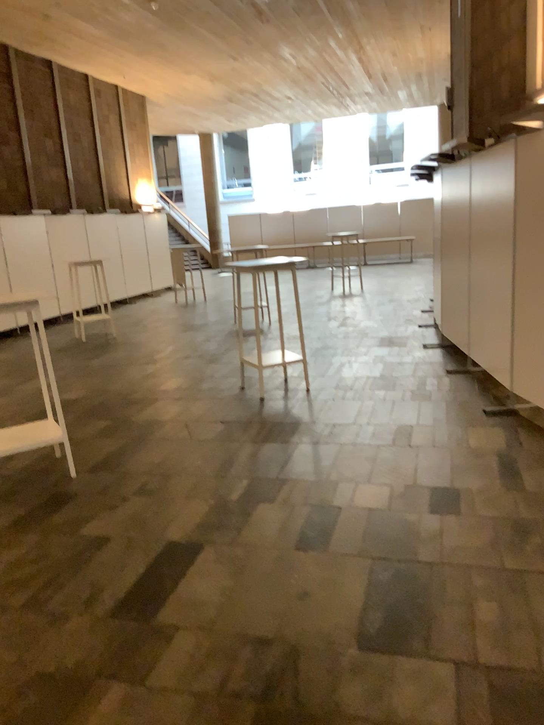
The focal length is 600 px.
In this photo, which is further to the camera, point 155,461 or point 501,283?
point 501,283

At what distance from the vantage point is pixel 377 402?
4.95 meters

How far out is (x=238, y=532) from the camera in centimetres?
307

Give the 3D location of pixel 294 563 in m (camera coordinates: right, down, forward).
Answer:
(0.11, 0.95, 2.74)

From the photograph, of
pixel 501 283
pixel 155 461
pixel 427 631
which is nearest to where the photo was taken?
pixel 427 631

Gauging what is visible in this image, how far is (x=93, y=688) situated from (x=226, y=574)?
0.76 metres

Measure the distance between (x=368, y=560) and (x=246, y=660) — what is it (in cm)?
80

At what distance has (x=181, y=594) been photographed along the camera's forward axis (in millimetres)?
2570

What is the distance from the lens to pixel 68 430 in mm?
4773

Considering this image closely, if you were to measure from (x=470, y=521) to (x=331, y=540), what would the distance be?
71 centimetres

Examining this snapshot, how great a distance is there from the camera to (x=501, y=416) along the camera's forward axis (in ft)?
14.6

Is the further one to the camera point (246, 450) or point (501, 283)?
point (501, 283)

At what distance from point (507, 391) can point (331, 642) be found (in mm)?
2993

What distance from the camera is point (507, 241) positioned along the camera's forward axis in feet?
14.4

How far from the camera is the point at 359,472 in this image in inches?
145

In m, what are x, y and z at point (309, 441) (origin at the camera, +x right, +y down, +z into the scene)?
(0.27, 0.62, 4.27)

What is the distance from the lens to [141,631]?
7.72ft

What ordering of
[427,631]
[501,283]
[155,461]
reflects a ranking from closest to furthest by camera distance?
[427,631], [155,461], [501,283]

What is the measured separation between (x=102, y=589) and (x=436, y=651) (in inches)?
56.5

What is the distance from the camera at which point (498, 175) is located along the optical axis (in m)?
4.48

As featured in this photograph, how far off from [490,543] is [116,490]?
2171 mm

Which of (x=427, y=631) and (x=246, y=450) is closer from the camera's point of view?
(x=427, y=631)

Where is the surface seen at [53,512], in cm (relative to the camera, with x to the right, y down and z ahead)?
(-125, 91, 347)
